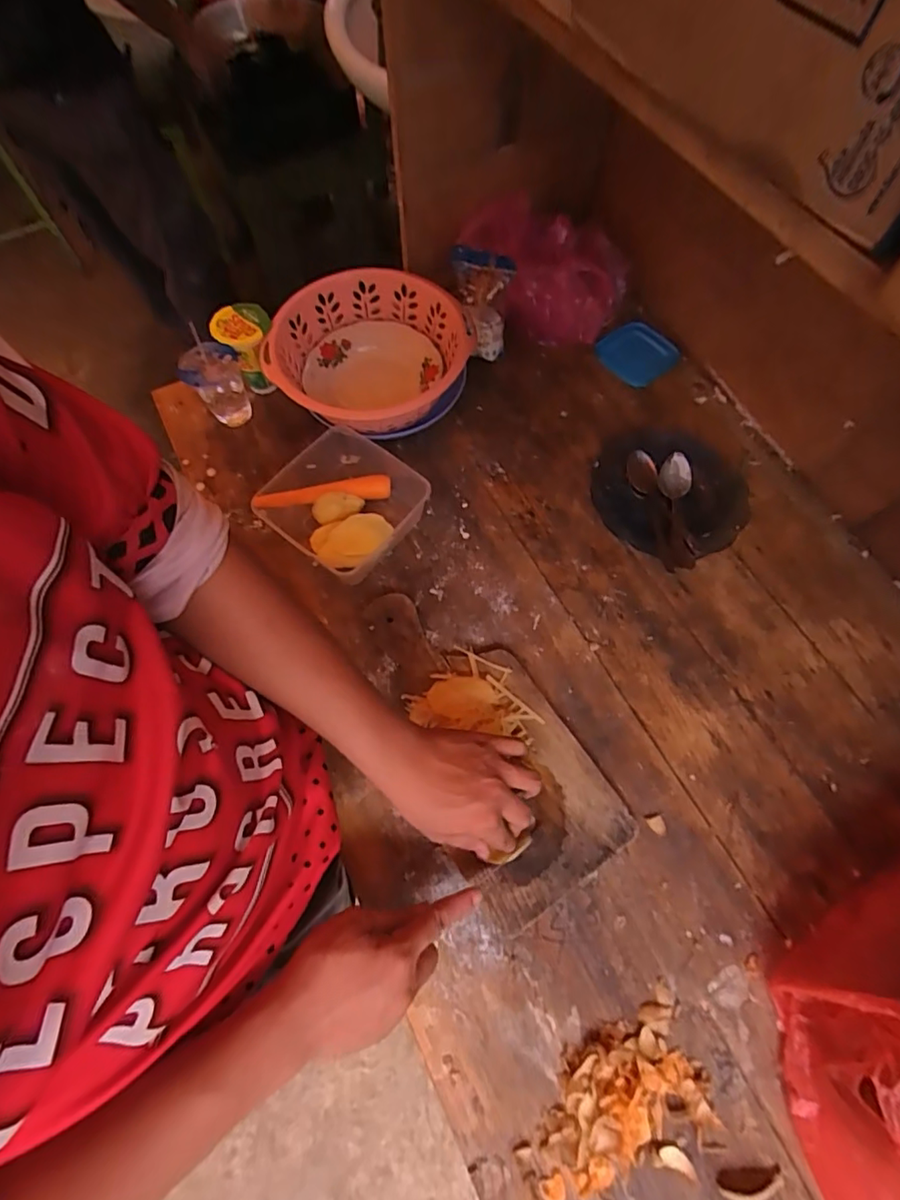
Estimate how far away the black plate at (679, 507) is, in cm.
65.5
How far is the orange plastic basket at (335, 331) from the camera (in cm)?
69.6
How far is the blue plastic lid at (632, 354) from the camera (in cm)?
75.4
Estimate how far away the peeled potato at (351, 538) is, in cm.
63.1
